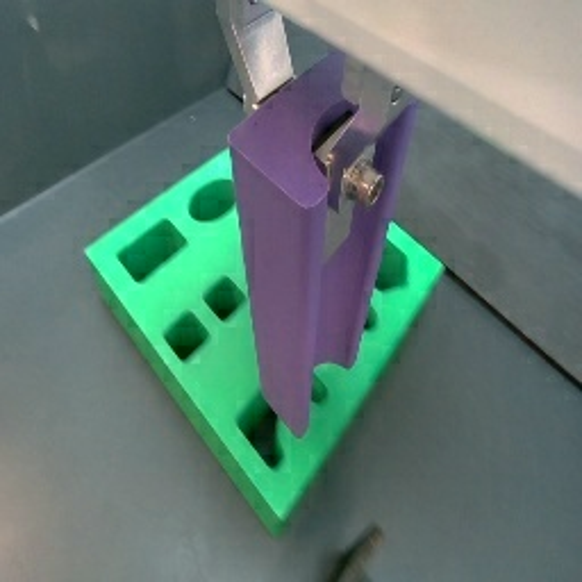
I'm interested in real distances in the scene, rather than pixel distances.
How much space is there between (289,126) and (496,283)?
34.0 cm

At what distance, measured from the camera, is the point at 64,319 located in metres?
0.325

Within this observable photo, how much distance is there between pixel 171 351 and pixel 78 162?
0.262m

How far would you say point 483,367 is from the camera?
34.6 cm

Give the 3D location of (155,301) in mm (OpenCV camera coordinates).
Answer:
(-103, 6, 284)

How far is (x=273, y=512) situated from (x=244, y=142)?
0.584 feet

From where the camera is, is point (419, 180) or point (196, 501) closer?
point (196, 501)

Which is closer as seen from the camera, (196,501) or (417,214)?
(196,501)

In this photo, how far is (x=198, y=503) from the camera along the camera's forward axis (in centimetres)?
26.5

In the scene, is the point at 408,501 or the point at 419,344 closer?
the point at 408,501

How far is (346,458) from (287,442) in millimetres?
74

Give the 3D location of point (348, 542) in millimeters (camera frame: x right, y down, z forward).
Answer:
(48, 141, 263)

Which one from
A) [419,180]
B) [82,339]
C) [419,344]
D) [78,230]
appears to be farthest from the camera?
[419,180]

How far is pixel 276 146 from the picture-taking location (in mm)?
115

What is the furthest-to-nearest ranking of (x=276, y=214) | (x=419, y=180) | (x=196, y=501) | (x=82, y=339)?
(x=419, y=180) → (x=82, y=339) → (x=196, y=501) → (x=276, y=214)

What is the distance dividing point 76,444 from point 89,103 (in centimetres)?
28.7

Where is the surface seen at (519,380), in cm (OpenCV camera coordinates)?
(23.0, 6.6, 34.4)

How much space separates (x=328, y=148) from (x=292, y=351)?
74mm

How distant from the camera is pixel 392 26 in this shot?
0.072m

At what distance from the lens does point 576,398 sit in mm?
340

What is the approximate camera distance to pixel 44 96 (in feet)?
1.202

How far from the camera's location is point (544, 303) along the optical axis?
35.2 cm

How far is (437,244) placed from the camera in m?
0.400
